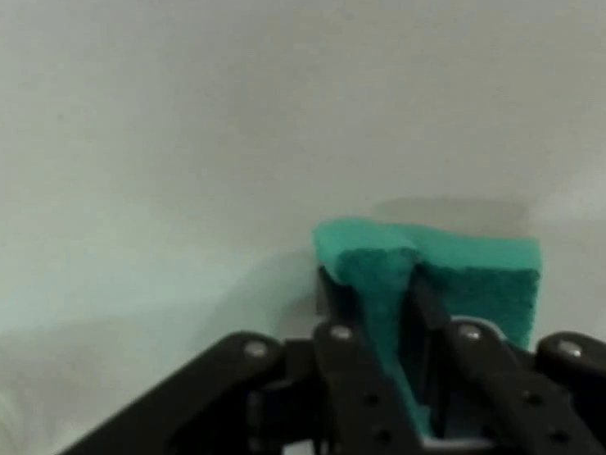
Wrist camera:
From where the picture was taken, the point at column 557, row 9 is about 6.3 inches away.
The estimated depth of the point at column 496, row 280 from the camera is 6.6 inches.
As the crow flies, the point at column 64, row 170 to the point at column 496, row 280 is 4.6 inches.
From where the picture was taken, the point at column 64, row 170 is about 5.8 inches away.
